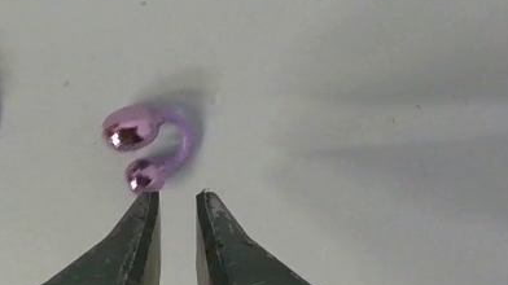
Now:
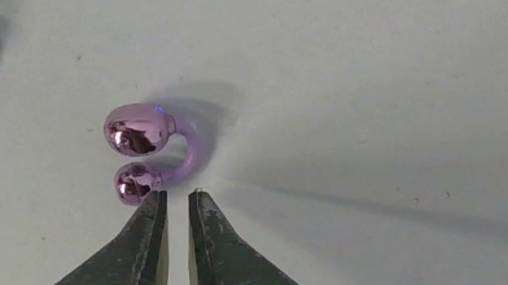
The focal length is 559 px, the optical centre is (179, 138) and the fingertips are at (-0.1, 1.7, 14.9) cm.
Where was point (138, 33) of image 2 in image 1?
[110, 48]
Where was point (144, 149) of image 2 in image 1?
[141, 143]
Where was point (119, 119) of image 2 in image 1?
[113, 123]
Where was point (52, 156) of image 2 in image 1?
[67, 174]
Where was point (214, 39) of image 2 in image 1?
[175, 34]
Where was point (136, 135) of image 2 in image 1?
[131, 132]
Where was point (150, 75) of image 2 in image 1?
[131, 81]
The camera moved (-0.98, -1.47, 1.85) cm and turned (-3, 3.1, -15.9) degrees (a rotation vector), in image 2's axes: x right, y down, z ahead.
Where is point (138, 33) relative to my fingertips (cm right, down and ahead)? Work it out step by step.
Same point in image 1: (110, 48)
Lens distortion: small
Corrected for the turn = (110, 48) rotated by (3, -3.1, 15.9) degrees = (111, -3)
Disparity in y = -3 - 33 = -36 px
Pixels from centre = -3 - 138 = -141 px
Depth = (focal length * move down - pixels from centre * move ahead) / disparity = (559 * (-1.47) - (-141) * 1.85) / (-36) = (-821.73 - (-260.85)) / (-36) = -560.88 / (-36) = 15.6 cm
Right of the camera = (x - centre x) * depth / focal length = (138 - 179) * 15.6 / 559 = -1.1 cm
Down from the camera = (y - centre y) * depth / focal length = (33 - 138) * 15.6 / 559 = -2.9 cm
Offset = (right, down, depth) - fingertips = (-1.1, -2.9, 15.6) - (-0.1, 1.7, 14.9) = (-1.0, -4.6, 0.7) cm
Is that point where the fingertips would close? no
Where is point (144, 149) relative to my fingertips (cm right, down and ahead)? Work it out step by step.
Same point in image 1: (141, 143)
Lens distortion: small
Corrected for the turn = (141, 143) rotated by (3, -3.1, 15.9) degrees = (115, 99)
Disparity in y = 99 - 149 = -50 px
Pixels from centre = 99 - 138 = -39 px
Depth = (focal length * move down - pixels from centre * move ahead) / disparity = (559 * (-1.47) - (-39) * 1.85) / (-50) = (-821.73 - (-72.15)) / (-50) = -749.58 / (-50) = 15.0 cm
Right of the camera = (x - centre x) * depth / focal length = (144 - 179) * 15.0 / 559 = -0.9 cm
Down from the camera = (y - centre y) * depth / focal length = (149 - 138) * 15.0 / 559 = 0.3 cm
Offset = (right, down, depth) - fingertips = (-0.9, 0.3, 15.0) - (-0.1, 1.7, 14.9) = (-0.8, -1.4, 0.1) cm
Is that point where the fingertips would close? maybe
